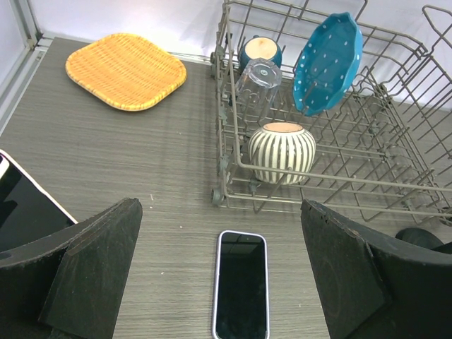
the phone at pixel <241, 298> distance (gripper tips)	28 centimeters
